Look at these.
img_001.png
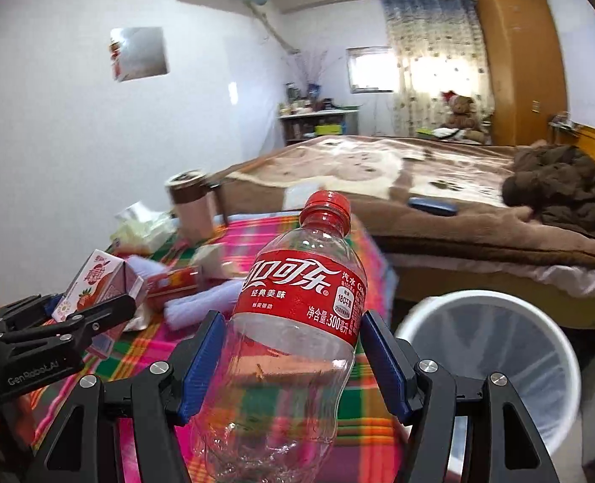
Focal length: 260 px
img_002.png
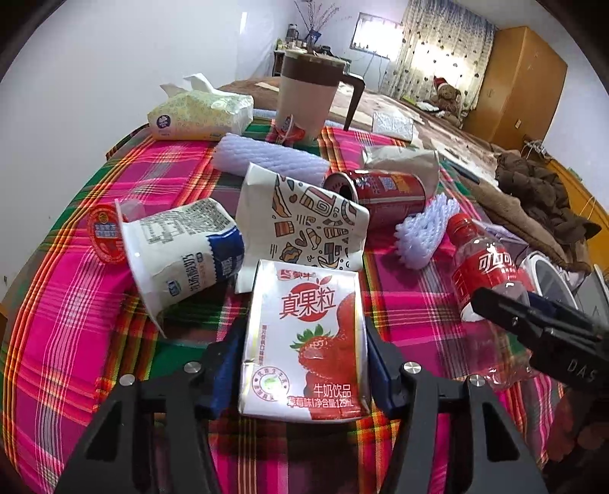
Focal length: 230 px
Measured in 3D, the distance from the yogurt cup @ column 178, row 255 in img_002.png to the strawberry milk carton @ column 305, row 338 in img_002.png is 7 cm.
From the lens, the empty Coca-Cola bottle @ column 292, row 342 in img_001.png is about 9 cm away.
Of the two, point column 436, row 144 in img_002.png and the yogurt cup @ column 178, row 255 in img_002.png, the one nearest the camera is the yogurt cup @ column 178, row 255 in img_002.png.
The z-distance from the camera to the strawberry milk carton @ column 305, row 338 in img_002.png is 9 cm.
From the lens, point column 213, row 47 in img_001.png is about 152 cm away.
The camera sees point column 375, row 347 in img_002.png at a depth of 9 cm.
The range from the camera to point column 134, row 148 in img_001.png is 123 cm.
